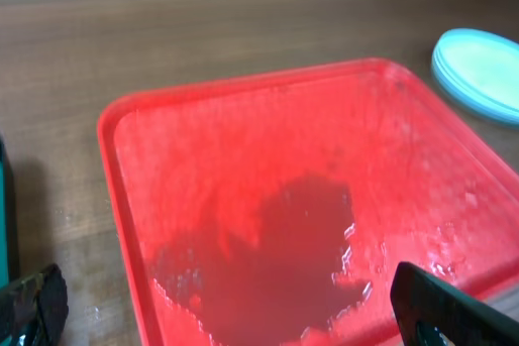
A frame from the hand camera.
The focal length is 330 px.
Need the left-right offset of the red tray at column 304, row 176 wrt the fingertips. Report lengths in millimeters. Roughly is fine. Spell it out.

right seventy-five millimetres

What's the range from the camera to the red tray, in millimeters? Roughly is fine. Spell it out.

three hundred twenty-eight millimetres

